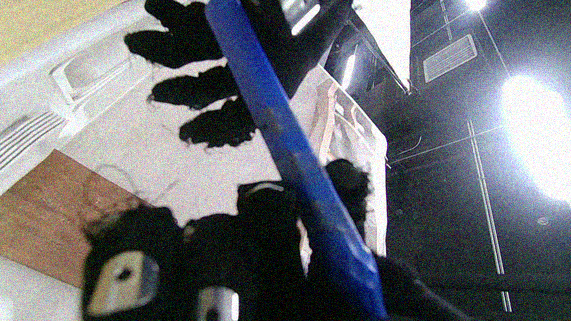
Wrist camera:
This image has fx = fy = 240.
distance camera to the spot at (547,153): 1.70 m
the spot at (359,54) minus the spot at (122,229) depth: 4.51 m
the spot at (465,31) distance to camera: 3.32 m
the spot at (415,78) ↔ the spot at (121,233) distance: 4.00 m
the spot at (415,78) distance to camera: 3.34 m
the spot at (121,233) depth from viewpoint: 0.07 m
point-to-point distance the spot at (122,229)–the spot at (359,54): 5.22 m
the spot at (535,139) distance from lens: 1.79 m
